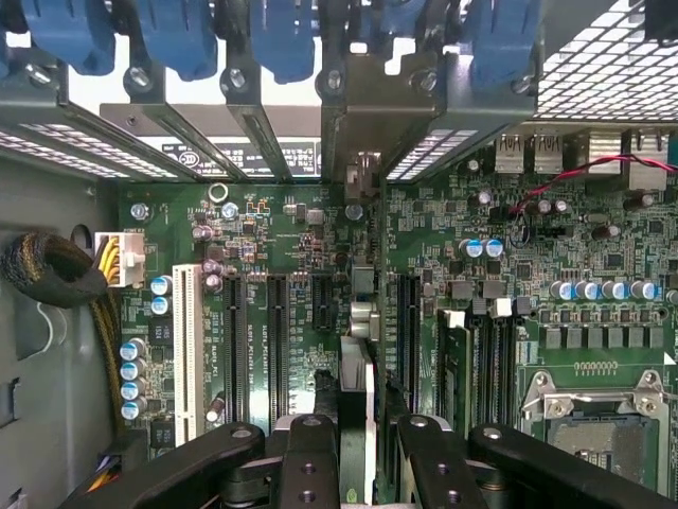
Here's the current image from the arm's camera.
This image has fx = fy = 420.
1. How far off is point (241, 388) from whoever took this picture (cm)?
Around 19.7 cm
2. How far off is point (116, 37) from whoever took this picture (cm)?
Around 8.2 cm
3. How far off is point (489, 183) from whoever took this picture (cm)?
Around 19.9 cm
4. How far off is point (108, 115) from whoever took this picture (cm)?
Around 9.9 cm
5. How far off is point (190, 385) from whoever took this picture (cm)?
Around 18.6 cm
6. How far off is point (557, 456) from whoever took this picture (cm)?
Around 9.0 cm
